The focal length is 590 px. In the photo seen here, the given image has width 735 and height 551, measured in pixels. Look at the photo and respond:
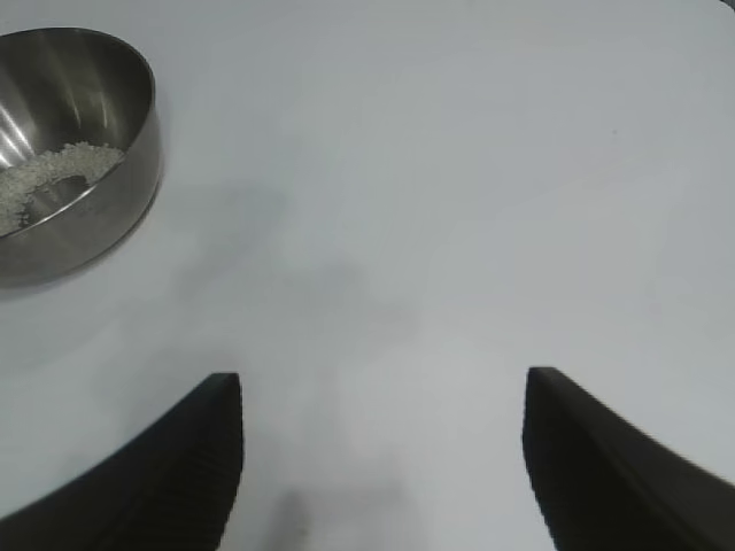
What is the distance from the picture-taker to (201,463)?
0.097 metres

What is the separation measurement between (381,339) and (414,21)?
14.26 inches

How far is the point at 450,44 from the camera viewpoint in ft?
1.825

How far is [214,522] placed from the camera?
0.104 metres

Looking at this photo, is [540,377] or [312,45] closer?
[540,377]

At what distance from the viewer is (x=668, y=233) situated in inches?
16.01

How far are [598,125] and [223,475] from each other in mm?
450

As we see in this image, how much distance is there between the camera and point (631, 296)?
0.376 metres

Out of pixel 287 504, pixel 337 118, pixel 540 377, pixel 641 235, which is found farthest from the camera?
pixel 337 118

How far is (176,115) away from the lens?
1.642ft

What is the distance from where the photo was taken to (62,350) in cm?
36.3

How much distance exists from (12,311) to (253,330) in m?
0.158

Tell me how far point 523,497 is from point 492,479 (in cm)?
1.7

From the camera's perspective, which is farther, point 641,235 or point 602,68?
point 602,68

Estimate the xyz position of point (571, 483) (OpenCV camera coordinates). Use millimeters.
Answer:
(33, 36, 98)

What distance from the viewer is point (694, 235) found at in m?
0.405

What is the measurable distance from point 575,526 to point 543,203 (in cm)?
35.3

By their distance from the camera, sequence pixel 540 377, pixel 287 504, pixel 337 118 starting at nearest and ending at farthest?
1. pixel 540 377
2. pixel 287 504
3. pixel 337 118

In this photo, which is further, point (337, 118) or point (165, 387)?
point (337, 118)

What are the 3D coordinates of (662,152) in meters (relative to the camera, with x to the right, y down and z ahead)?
(0.223, -0.085, 0.456)

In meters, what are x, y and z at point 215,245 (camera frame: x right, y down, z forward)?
(-0.109, -0.012, 0.412)

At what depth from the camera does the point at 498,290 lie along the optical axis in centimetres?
38.1

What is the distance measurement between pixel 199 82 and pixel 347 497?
388 millimetres
